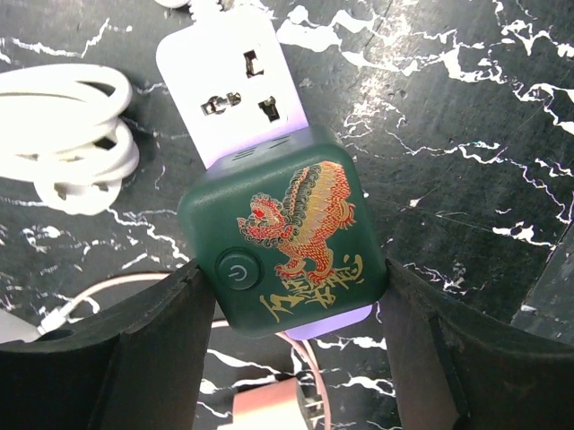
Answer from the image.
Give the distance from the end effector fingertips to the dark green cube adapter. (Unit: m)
~0.038 m
